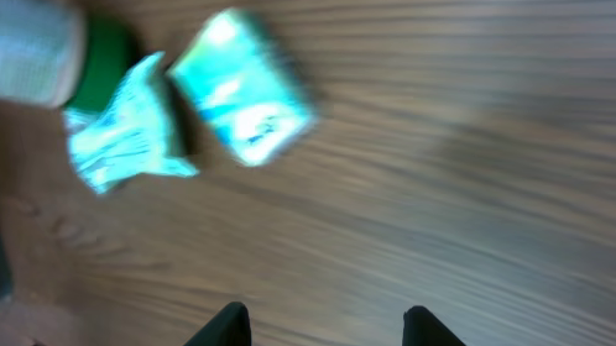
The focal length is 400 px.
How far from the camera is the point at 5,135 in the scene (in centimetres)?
40.9

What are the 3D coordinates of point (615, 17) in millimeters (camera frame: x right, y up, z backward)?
(123, 62, -152)

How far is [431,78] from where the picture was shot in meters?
0.194

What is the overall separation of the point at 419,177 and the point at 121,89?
0.646 ft

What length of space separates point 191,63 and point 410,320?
0.193 metres

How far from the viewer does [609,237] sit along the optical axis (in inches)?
6.82

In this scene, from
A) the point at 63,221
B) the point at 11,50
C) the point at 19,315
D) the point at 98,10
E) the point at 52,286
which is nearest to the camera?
the point at 11,50

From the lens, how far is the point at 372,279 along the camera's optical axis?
9.54 inches

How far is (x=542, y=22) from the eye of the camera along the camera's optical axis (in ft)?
0.542

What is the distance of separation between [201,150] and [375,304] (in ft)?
0.512

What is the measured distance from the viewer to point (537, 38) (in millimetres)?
167

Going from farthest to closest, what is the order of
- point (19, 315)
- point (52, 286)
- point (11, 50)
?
point (19, 315) → point (52, 286) → point (11, 50)

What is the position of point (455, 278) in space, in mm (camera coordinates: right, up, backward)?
(81, -58, -215)

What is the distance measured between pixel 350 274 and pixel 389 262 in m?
0.028

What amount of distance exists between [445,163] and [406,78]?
0.157 ft

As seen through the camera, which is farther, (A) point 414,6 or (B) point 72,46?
(B) point 72,46

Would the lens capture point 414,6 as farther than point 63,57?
No

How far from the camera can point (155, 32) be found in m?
0.276

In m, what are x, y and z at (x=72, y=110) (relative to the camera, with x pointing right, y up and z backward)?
(-0.157, 0.042, -0.276)

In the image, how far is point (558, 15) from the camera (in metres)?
0.162

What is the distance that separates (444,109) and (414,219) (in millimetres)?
62

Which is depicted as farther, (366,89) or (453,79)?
(366,89)

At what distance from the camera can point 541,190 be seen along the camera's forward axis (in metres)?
0.182
